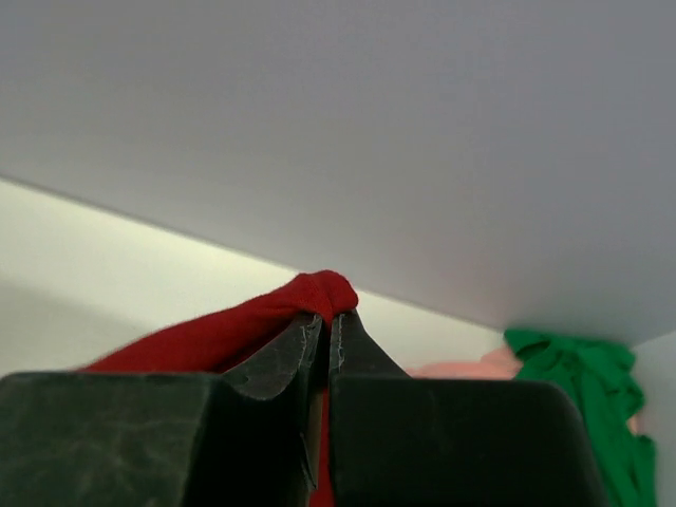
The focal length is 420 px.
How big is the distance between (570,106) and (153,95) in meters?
0.35

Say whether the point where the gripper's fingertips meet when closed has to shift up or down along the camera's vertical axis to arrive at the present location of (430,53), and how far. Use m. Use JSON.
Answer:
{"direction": "up", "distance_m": 0.155}

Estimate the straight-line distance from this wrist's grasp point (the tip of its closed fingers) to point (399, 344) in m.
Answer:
0.45

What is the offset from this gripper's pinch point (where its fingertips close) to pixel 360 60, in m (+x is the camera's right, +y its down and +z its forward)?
(0.016, -0.158, 0.155)

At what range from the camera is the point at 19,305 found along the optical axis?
1.635ft

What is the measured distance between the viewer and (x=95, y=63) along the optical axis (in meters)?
0.37

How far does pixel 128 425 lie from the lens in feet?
0.10

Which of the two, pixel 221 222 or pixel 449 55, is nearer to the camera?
pixel 449 55

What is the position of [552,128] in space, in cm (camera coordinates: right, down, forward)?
(15.6, -9.3, 31.3)

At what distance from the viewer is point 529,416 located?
3.2cm

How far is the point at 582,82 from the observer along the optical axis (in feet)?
0.91

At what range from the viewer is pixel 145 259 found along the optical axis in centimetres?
56.3

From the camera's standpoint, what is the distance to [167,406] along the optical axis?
0.106ft

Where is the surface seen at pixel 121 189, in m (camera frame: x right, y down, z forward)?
(-0.292, -0.080, 0.537)

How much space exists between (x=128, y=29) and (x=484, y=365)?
53.5cm

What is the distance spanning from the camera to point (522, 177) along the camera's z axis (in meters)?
0.36

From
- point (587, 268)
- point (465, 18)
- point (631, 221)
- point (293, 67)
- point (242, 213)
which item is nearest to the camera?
point (465, 18)

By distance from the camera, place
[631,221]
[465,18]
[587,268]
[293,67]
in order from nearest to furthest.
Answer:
[465,18] → [293,67] → [631,221] → [587,268]

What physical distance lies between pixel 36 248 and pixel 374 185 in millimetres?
455

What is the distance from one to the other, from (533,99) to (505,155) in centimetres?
5.7

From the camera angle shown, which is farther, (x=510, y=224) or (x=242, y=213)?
(x=242, y=213)

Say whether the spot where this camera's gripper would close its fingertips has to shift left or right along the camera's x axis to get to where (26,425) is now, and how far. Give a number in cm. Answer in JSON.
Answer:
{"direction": "left", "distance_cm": 1.9}

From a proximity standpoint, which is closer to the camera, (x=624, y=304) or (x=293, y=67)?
(x=293, y=67)

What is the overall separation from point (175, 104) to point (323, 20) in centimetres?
17.7

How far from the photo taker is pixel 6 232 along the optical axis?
21.26 inches

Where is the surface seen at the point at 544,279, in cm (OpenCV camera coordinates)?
(23.4, 3.3, 48.9)

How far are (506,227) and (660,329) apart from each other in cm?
28.8
